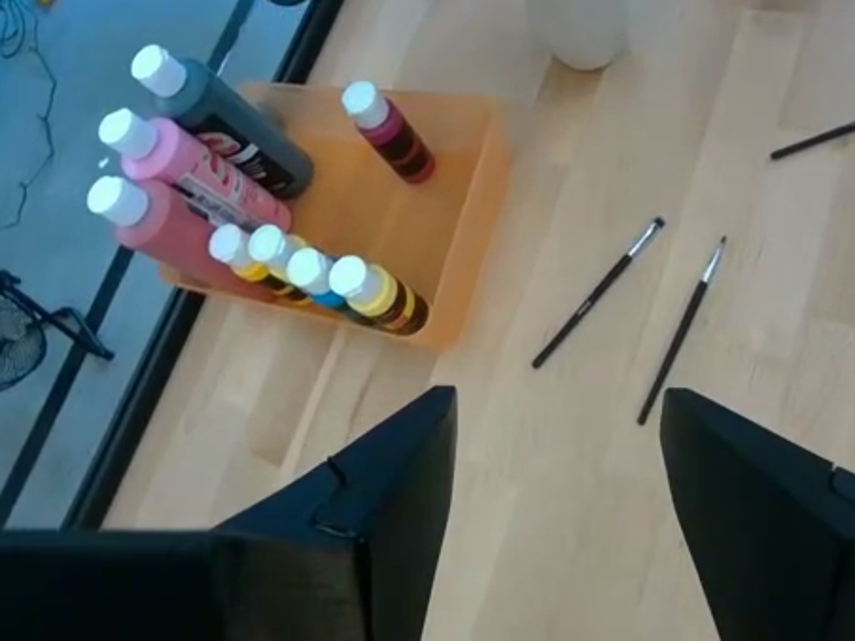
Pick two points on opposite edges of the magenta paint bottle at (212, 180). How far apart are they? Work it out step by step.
True size: about 16.0 cm
Opposite edges: (101, 124), (289, 220)
Apparent size = sqrt((289 - 101)^2 + (220 - 124)^2) = 211 px
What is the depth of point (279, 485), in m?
0.471
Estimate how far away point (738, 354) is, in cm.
39.7
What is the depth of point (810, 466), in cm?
7.4
